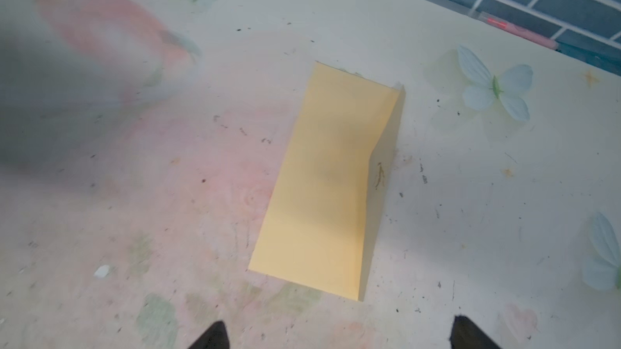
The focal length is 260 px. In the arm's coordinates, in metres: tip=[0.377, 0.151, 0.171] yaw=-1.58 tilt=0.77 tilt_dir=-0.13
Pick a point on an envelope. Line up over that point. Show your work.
Envelope: pixel (321, 223)
Spot straight below the gripper: (314, 293)
Error right in the picture ≈ 0.006 m
Error up in the picture ≈ 0.060 m
Picture right, in the arm's axes = (cos(yaw), sin(yaw)) = (cos(-1.58), sin(-1.58)) = (-0.009, -1.000)
Picture up, in the arm's axes = (-sin(yaw), cos(yaw)) = (1.000, -0.009)
Move = error right × picture right + error up × picture up = 0.006 × (-0.009, -1.000) + 0.060 × (1.000, -0.009) = (0.060, -0.007) m
New position = tip + move = (0.377, 0.151) + (0.060, -0.007) = (0.437, 0.144) m
Distance to move = √(0.060² + (-0.007)²) = 0.060 m
Lined up already (within 0.02 m)? 0.060 ≥ 0.02, so no
